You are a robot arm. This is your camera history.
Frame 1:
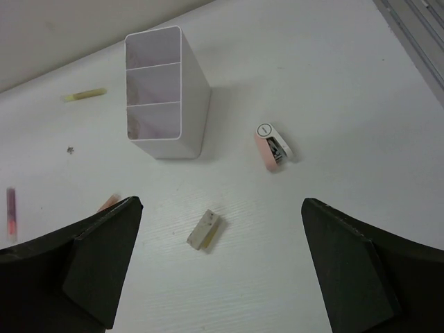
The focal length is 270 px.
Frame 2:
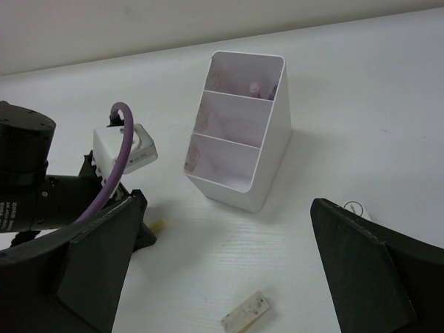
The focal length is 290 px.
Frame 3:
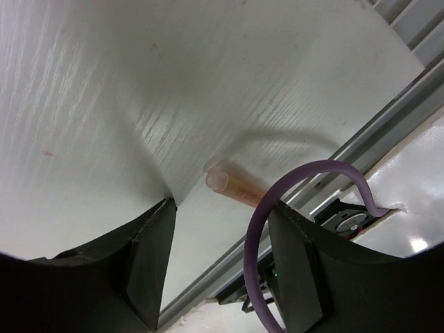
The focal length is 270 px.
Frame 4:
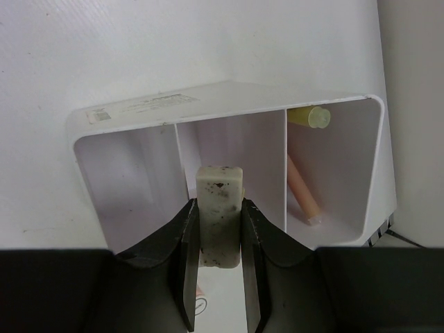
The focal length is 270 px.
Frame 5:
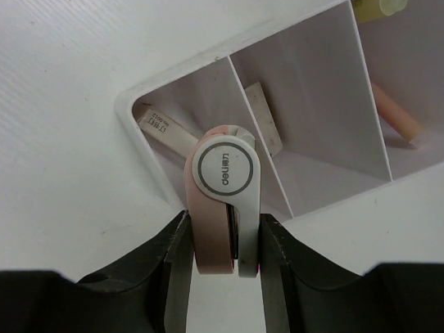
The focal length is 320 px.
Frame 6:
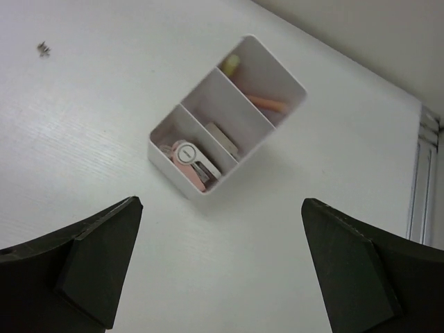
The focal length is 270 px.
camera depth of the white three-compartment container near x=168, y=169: 32 cm
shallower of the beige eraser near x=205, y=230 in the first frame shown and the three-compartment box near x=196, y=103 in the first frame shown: The beige eraser
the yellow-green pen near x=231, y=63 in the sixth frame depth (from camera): 29 cm
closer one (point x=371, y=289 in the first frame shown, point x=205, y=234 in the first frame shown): Point x=371, y=289 in the first frame shown
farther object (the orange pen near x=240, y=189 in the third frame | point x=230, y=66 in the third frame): The orange pen near x=240, y=189 in the third frame
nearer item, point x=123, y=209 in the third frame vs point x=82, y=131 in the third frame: Point x=82, y=131 in the third frame
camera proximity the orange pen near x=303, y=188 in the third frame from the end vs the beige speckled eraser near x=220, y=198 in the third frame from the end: The beige speckled eraser
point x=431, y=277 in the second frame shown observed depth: 6 cm
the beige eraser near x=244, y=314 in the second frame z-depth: 31 cm
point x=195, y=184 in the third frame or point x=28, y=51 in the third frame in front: Point x=28, y=51 in the third frame
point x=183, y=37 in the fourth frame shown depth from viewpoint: 21 cm
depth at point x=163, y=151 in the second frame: 48 cm
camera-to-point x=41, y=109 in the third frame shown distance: 9 cm
